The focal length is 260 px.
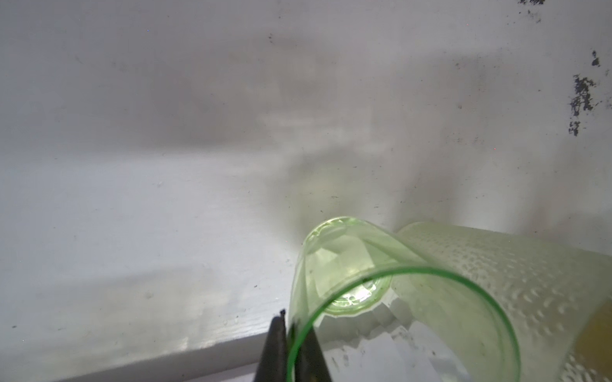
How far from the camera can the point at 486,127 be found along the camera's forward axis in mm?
211

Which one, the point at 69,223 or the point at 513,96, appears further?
the point at 513,96

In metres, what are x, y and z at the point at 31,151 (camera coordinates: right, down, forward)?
(-0.150, -0.020, 0.133)

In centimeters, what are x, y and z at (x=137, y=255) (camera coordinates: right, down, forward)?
(-10.2, 3.6, 15.3)

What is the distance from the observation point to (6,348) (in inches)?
5.54

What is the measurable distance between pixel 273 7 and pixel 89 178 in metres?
0.145

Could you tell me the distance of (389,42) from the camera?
18.2 centimetres

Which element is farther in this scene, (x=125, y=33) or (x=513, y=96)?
(x=513, y=96)

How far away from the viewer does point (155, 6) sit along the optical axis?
5.56 inches

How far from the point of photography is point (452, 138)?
20.4cm

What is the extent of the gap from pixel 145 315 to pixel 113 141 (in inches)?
3.96

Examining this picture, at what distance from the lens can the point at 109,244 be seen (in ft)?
0.486

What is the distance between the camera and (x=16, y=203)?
0.438 feet

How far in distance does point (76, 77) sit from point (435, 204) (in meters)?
0.245

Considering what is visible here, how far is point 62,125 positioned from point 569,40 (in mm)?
370

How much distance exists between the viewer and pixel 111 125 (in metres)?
0.142

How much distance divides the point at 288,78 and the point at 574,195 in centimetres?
26.5

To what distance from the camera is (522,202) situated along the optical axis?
0.749ft

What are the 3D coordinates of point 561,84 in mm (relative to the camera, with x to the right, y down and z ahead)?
(209, -82, 227)

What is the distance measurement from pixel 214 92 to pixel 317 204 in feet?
0.308
